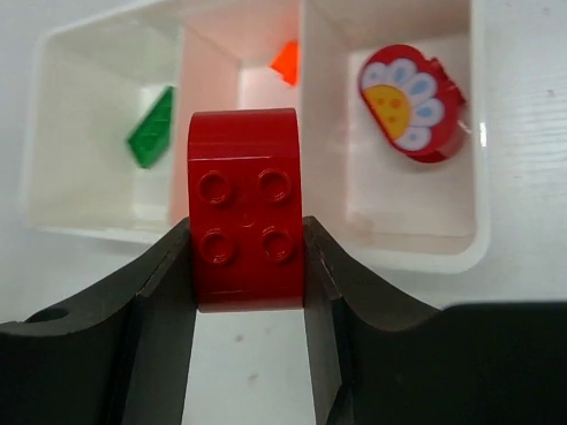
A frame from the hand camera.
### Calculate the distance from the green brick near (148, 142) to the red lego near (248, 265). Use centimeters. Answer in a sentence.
Between the green brick near (148, 142) and the red lego near (248, 265), the distance is 26.2 cm.

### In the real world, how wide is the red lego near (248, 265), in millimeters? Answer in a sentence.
Side to side, the width of the red lego near (248, 265) is about 31 mm.

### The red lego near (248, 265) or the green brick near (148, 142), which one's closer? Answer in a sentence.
Looking at the green brick near (148, 142) and the red lego near (248, 265), what sits nearer the lens is the red lego.

